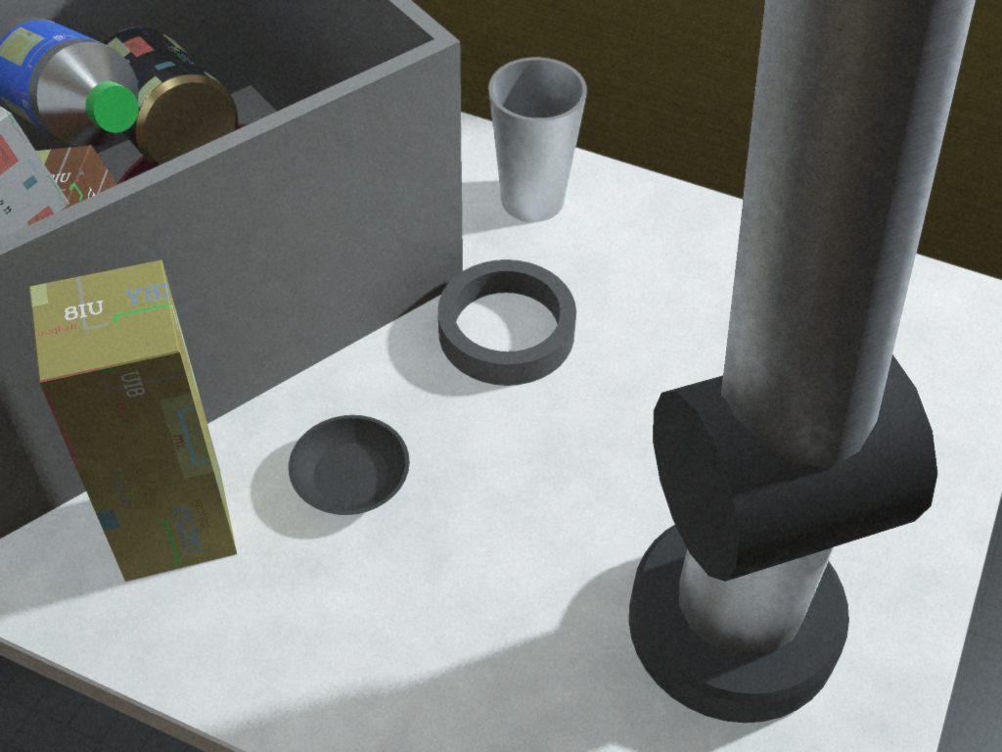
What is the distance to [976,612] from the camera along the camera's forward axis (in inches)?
71.61

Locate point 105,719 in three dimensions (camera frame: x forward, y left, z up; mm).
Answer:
(1703, 521, -452)

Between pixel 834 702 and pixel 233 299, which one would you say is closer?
pixel 834 702

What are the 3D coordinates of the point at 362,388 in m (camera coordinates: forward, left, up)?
(0.908, 0.097, -0.009)

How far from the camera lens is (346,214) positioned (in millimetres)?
837

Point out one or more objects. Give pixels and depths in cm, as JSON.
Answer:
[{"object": "cup", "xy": [532, 141], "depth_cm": 93.5}, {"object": "box", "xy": [132, 416], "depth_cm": 69.1}]

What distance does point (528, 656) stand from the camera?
2.569 ft

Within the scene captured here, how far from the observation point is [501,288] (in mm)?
961

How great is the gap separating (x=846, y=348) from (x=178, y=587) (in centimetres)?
45.6

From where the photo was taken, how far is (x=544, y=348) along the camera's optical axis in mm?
902

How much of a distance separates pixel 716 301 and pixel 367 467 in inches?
11.57

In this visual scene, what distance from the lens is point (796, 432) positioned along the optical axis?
58.9 centimetres

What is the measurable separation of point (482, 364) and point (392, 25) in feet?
0.767

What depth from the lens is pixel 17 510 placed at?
0.821 metres

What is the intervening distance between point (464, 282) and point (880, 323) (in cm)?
43.3

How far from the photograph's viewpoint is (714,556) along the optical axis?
2.094ft

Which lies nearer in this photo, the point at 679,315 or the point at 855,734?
the point at 855,734
